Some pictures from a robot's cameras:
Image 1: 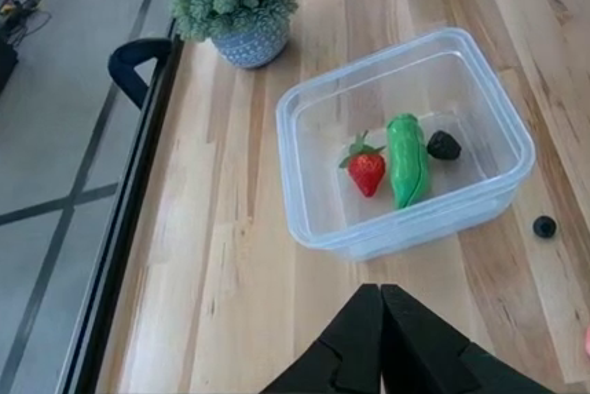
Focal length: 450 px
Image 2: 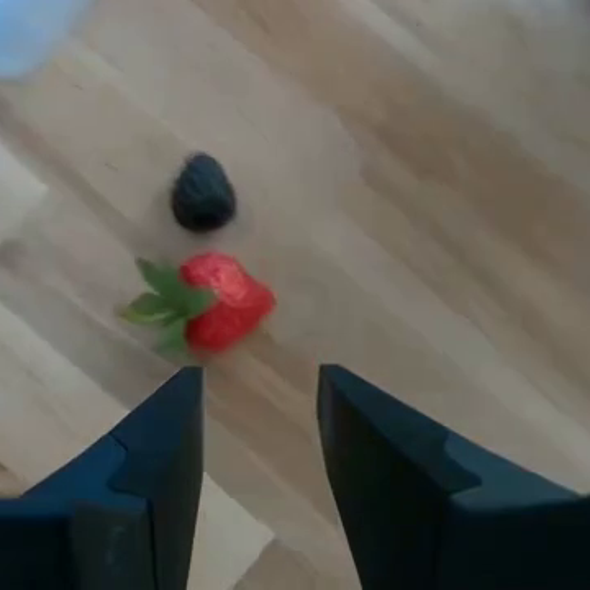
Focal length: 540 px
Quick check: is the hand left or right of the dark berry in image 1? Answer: Left
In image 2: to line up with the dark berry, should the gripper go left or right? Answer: Left
